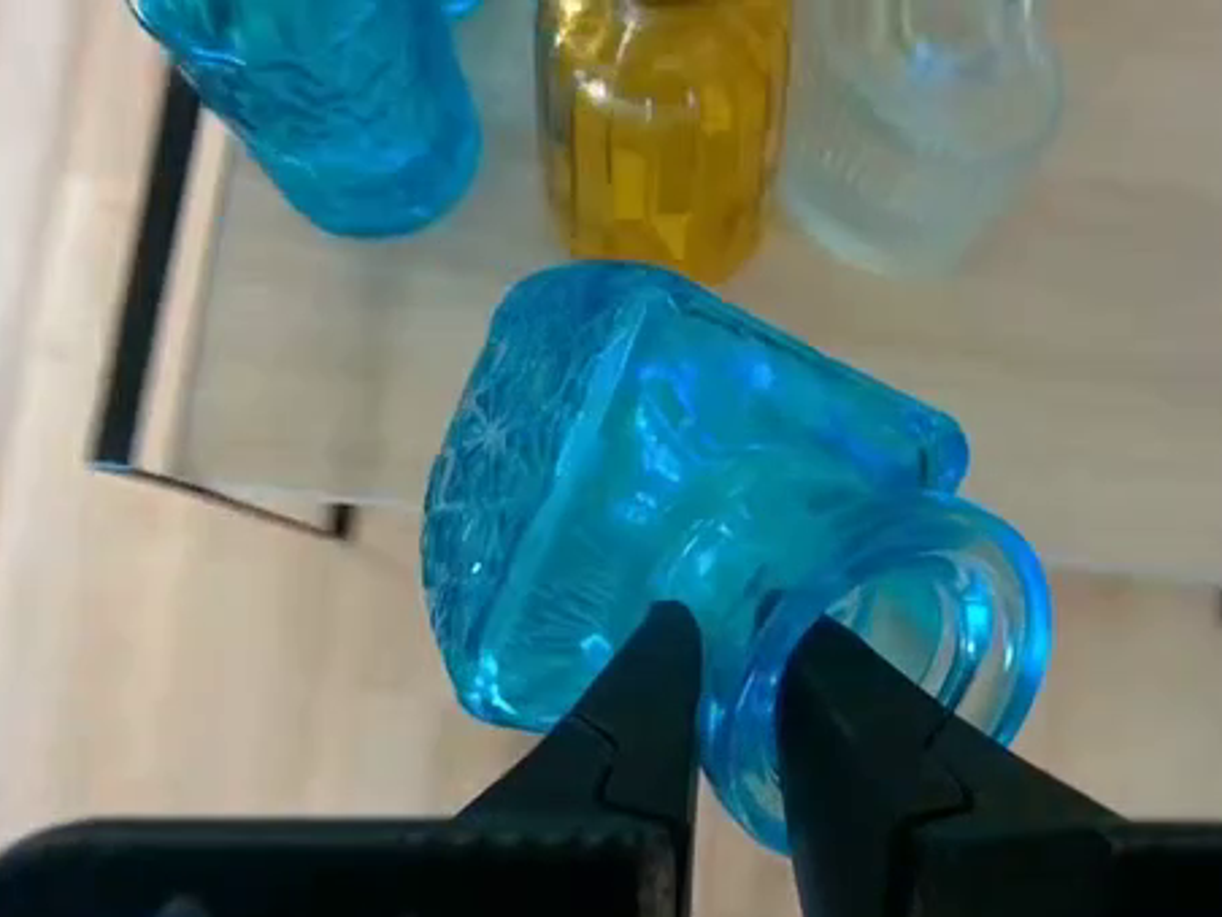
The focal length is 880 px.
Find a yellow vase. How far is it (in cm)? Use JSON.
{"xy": [661, 68], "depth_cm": 17.3}
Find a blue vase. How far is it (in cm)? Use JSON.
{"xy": [677, 461], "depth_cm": 11.8}
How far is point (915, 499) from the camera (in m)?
0.11
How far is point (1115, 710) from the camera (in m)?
0.38
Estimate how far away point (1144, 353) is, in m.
0.26
